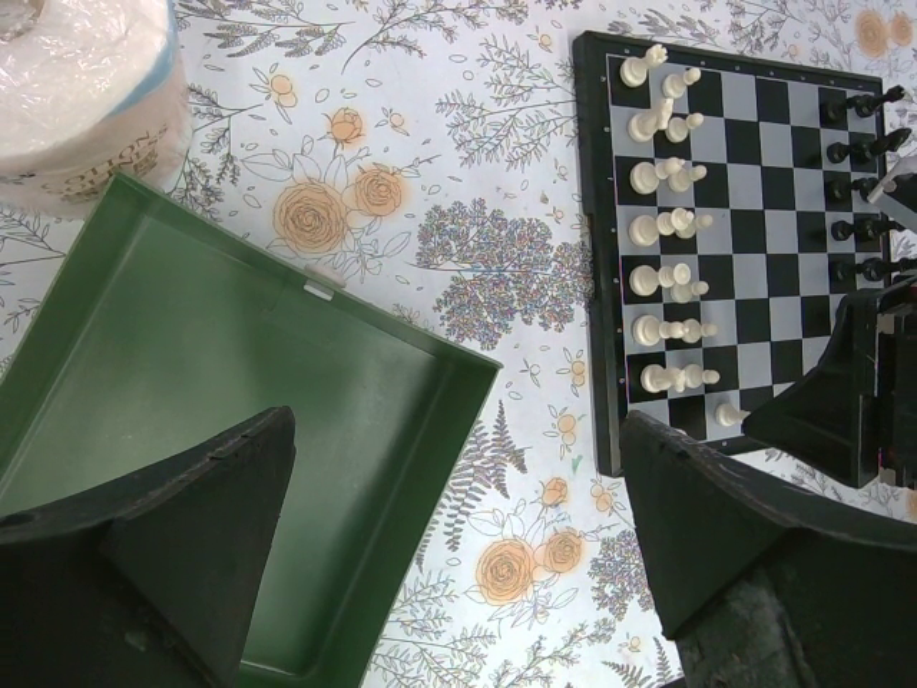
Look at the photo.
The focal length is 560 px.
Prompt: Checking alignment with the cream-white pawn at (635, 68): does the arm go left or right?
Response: right

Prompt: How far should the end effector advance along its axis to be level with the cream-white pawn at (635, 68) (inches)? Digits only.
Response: 11

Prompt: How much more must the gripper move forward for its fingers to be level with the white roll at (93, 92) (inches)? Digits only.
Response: 4

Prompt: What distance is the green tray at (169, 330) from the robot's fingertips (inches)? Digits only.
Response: 8

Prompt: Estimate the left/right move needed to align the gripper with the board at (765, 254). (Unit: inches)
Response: right 9

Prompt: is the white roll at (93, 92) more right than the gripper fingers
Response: nope

